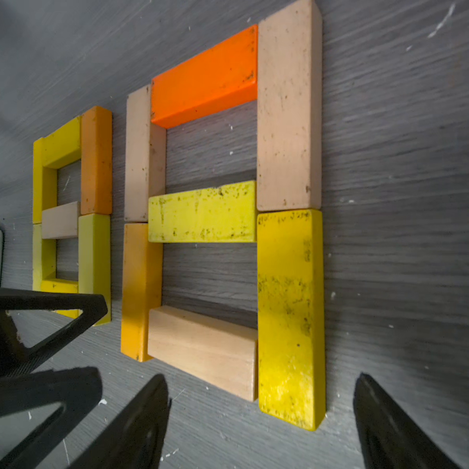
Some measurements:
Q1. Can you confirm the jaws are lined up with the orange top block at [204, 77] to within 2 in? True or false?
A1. False.

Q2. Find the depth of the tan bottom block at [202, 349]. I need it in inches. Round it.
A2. Roughly 6 in.

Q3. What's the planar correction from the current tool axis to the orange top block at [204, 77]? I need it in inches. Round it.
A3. 1 in left / 4 in up.

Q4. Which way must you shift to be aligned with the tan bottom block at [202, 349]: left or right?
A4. Left.

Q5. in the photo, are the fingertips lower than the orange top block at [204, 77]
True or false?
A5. True.

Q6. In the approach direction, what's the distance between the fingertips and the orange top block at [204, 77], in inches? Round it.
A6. Roughly 4 in.

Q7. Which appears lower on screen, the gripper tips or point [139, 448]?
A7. Point [139, 448].

